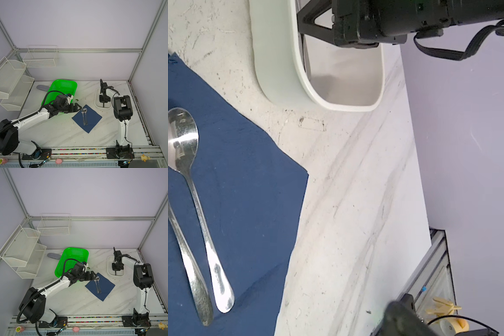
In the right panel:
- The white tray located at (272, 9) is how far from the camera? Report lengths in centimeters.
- Maybe 24.7 centimeters.
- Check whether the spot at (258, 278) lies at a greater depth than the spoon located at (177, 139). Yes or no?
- Yes.
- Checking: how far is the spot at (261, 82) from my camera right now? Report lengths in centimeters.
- 28.1 centimeters.
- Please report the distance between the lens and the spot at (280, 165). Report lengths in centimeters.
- 30.5 centimeters.
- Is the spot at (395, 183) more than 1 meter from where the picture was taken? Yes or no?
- No.
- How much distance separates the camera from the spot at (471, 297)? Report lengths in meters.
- Its depth is about 0.766 meters.
